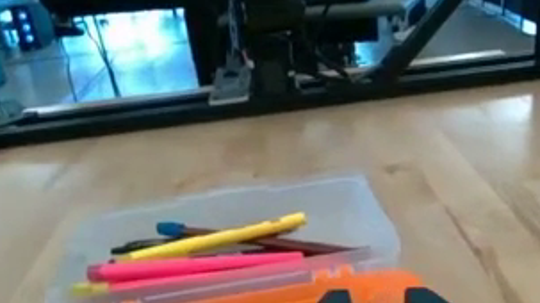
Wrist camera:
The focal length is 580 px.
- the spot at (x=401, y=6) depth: 99.8 centimetres
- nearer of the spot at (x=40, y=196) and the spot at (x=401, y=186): The spot at (x=401, y=186)
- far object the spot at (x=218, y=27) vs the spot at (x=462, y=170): The spot at (x=218, y=27)
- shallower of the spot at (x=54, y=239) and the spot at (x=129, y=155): The spot at (x=54, y=239)
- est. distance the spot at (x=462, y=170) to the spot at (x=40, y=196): 40.7 centimetres
